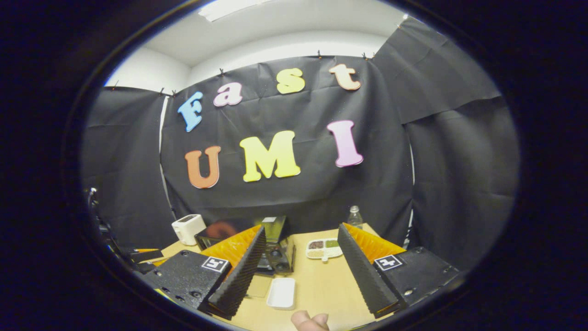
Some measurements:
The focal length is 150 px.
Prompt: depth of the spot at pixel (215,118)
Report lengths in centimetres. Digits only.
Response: 88.1

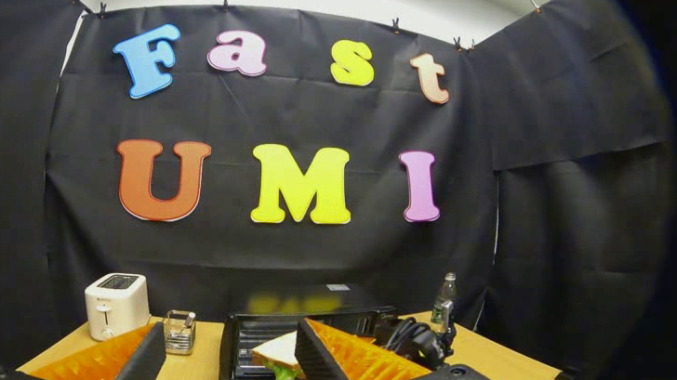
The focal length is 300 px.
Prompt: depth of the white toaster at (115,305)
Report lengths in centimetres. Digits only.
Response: 46.8

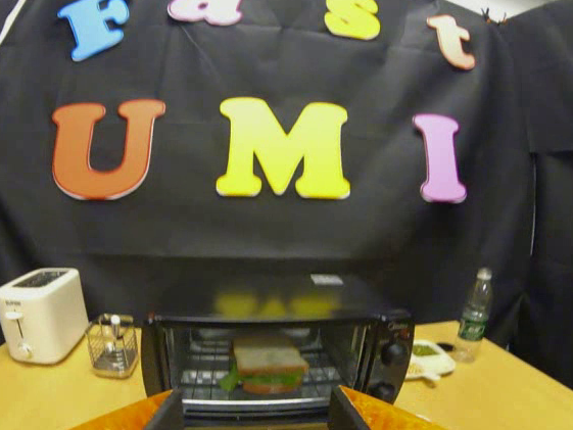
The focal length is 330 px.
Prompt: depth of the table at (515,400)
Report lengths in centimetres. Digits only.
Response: 36.5

